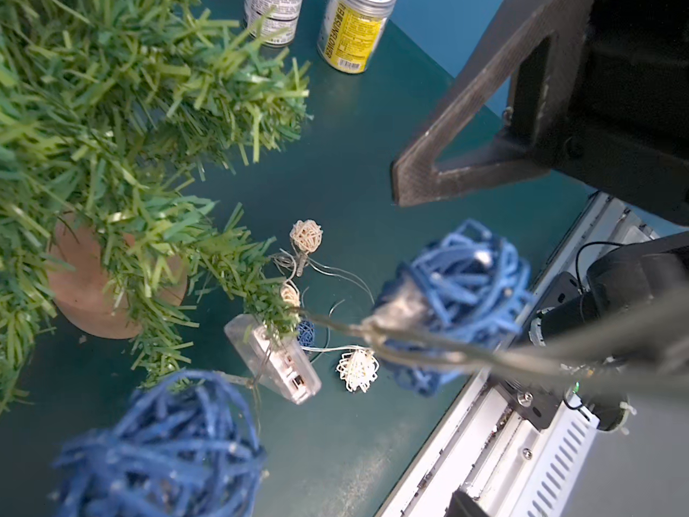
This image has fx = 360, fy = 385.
<question>Need depth of the blue woven ornament at x=157, y=493 from the camera.
1) 1.2 inches
2) 2.5 inches</question>
<answer>2</answer>
<question>How should I move, left or right, to get my gripper in line with the blue woven ornament at x=157, y=493?
1) right
2) left</question>
<answer>2</answer>
<question>What is the vertical displacement of the blue woven ornament at x=157, y=493 from the gripper axis in the tool frame?
1) 1.2 inches up
2) 1.2 inches down</question>
<answer>1</answer>
